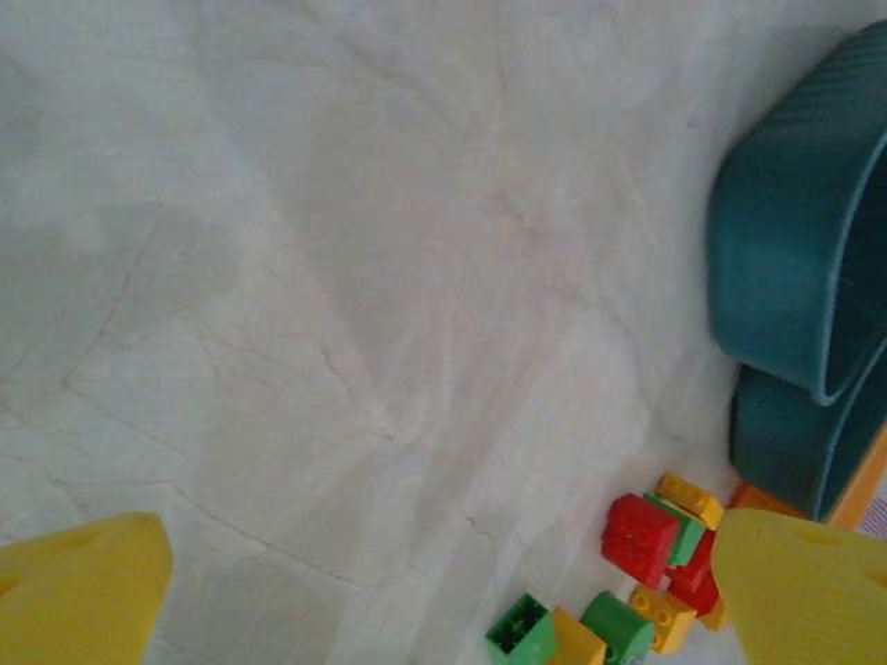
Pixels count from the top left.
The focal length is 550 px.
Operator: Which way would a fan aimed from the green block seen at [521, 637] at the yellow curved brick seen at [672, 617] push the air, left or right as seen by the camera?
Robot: right
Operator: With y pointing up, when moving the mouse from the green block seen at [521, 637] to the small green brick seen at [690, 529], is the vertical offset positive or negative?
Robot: positive
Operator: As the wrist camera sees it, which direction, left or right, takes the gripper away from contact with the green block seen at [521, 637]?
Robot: left
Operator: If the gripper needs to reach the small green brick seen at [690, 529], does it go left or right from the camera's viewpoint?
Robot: right
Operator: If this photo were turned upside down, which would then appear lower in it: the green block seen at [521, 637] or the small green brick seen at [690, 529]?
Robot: the small green brick
